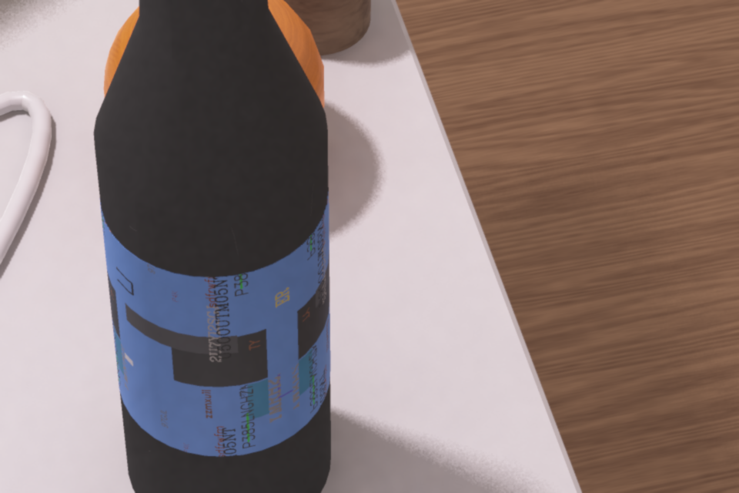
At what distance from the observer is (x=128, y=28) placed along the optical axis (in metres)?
0.838

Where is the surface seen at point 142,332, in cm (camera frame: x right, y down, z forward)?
(-6.0, 2.3, 71.7)

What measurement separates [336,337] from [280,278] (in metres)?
0.130

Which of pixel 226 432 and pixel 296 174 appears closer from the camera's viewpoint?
pixel 296 174

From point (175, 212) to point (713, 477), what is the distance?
131.2 cm

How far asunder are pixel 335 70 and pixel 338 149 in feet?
0.120

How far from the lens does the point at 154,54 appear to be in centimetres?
65.7

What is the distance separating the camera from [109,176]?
0.682 metres

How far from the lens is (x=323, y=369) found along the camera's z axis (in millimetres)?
749

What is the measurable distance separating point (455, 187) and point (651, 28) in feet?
4.616

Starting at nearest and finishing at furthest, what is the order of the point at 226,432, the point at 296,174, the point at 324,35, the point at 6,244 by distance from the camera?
the point at 296,174
the point at 226,432
the point at 6,244
the point at 324,35

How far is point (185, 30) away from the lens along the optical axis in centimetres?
64.6

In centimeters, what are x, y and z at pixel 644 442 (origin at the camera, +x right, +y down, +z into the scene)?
(20.0, 14.2, 196.1)

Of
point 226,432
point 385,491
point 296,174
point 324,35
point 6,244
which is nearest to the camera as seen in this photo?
point 296,174

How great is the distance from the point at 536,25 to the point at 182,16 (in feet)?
5.330

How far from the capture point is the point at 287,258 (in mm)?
696

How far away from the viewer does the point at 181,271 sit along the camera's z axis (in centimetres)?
69.0

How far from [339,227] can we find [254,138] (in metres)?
0.193

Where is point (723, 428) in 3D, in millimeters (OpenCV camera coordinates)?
(258, 133, 1969)

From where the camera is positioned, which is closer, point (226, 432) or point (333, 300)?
point (226, 432)

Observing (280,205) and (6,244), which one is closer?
(280,205)

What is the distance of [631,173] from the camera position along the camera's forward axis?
2.139 m

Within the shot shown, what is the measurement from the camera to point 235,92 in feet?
2.161
